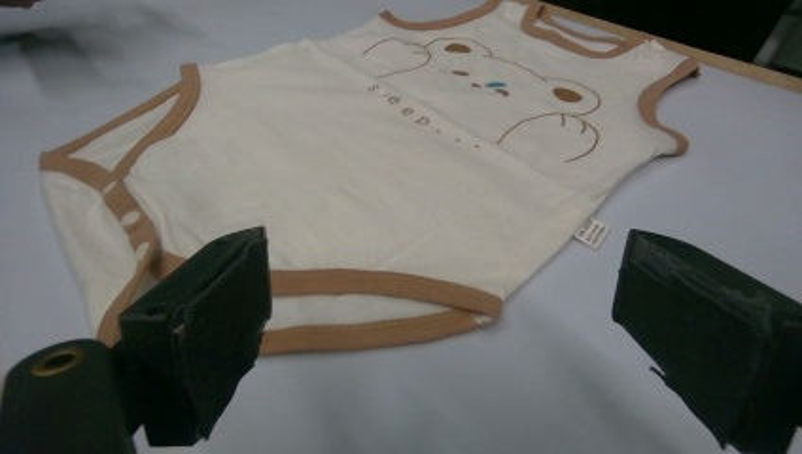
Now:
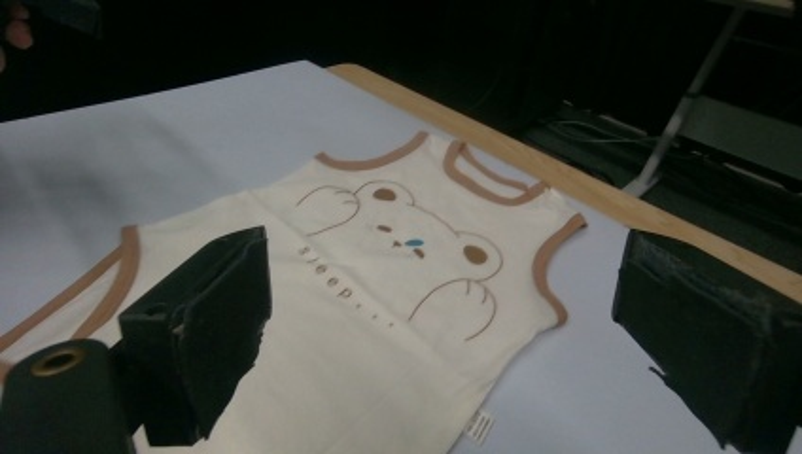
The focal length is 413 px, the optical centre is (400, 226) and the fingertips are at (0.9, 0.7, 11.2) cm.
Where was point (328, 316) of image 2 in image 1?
[405, 138]
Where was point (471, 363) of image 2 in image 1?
[576, 179]
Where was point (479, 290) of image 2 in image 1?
[576, 122]
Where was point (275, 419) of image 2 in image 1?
[351, 214]
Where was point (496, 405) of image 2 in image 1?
[610, 217]
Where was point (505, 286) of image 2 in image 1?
[607, 120]
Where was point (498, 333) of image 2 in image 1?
[604, 157]
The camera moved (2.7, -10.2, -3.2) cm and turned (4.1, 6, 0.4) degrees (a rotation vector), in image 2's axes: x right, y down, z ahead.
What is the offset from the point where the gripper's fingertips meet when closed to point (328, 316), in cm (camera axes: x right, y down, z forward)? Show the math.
In image 1: (405, 138)
Lens distortion: small
Corrected for the turn = (405, 138) rotated by (-4.1, -6, -0.4) degrees = (361, 168)
Shift in y = 168 - 316 = -148 px
Pixels from centre = 168 - 226 = -58 px
Depth = (focal length · move down - pixels from centre · move ahead) / shift = (413 · (-10.2) - (-58) · (-3.2)) / (-148) = (-4212.6 - 185.6) / (-148) = -4398.2 / (-148) = 29.7 cm
Right of the camera = (x - centre x) · depth / focal length = (328 - 400) · 29.7 / 413 = -5.2 cm
Down from the camera = (y - centre y) · depth / focal length = (316 - 226) · 29.7 / 413 = 6.5 cm
Offset = (right, down, depth) - fingertips = (-5.2, 6.5, 29.7) - (0.9, 0.7, 11.2) = (-6.1, 5.8, 18.5) cm
If I closed now, would that point be between the fingertips? no
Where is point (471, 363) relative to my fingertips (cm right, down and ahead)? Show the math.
In image 1: (576, 179)
Lens distortion: small
Corrected for the turn = (576, 179) rotated by (-4.1, -6, -0.4) degrees = (526, 209)
Shift in y = 209 - 363 = -154 px
Pixels from centre = 209 - 226 = -17 px
Depth = (focal length · move down - pixels from centre · move ahead) / shift = (413 · (-10.2) - (-17) · (-3.2)) / (-154) = (-4212.6 - 54.4) / (-154) = -4267 / (-154) = 27.7 cm
Right of the camera = (x - centre x) · depth / focal length = (471 - 400) · 27.7 / 413 = 4.8 cm
Down from the camera = (y - centre y) · depth / focal length = (363 - 226) · 27.7 / 413 = 9.2 cm
Offset = (right, down, depth) - fingertips = (4.8, 9.2, 27.7) - (0.9, 0.7, 11.2) = (3.9, 8.5, 16.5) cm
If I closed now, would that point be between the fingertips? no
